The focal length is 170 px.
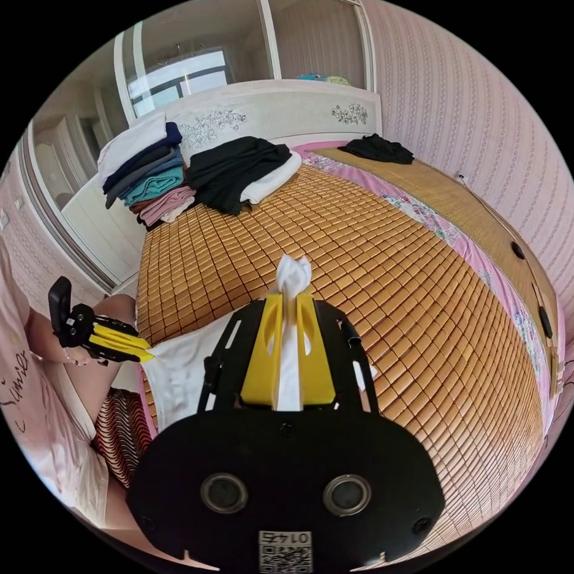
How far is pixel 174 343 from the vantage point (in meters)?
0.279

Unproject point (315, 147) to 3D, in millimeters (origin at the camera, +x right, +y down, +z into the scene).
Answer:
(201, -991, 992)

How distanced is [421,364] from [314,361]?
293mm

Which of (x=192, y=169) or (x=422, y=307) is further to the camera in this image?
(x=192, y=169)

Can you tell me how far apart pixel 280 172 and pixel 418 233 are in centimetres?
47.6

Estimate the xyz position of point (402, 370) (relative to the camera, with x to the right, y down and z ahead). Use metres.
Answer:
(0.196, 0.138, 0.230)

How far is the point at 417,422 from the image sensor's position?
173mm

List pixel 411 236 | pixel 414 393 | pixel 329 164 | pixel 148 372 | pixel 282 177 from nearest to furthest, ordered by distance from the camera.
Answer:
pixel 414 393, pixel 148 372, pixel 411 236, pixel 282 177, pixel 329 164

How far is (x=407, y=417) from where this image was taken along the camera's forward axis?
0.601 ft

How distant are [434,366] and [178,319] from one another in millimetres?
518

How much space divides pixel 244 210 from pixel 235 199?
63mm

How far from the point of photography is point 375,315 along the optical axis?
29.3cm

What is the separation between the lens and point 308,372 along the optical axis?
0.216 ft

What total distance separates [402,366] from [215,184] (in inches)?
26.02

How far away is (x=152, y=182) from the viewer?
0.450m

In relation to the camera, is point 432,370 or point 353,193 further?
point 353,193

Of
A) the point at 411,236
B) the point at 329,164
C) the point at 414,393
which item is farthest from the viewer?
the point at 329,164

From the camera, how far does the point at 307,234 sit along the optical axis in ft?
1.414

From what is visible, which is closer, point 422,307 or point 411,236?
point 422,307

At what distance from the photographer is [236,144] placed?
0.454 m

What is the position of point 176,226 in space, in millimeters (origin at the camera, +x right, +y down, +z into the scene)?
(-409, -227, 546)

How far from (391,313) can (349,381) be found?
291 millimetres

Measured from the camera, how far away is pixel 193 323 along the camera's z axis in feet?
1.034
